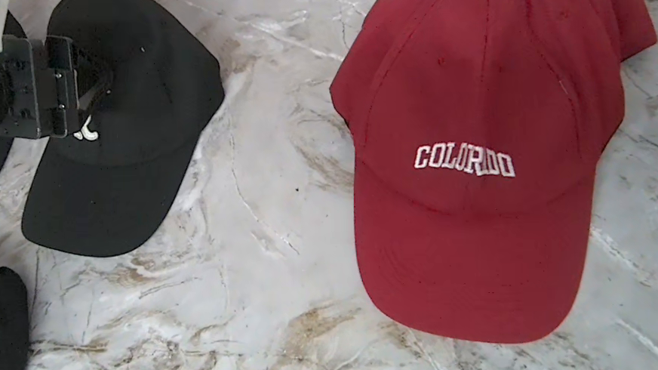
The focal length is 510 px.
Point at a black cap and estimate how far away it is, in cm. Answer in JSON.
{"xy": [112, 173], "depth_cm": 47.1}
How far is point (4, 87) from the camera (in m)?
0.345
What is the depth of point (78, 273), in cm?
46.2
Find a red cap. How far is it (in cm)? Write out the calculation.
Position in the image: (475, 87)
Edge pixels: (337, 74), (599, 156)
Size in pixels = sqrt((599 - 337)**2 + (156 - 74)**2) = 275 px
Actual size ~ 19.3 cm
Depth = focal length * actual size / size in pixels = 510 * 19.3 / 275 = 35.8 cm
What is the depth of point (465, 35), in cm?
32.7
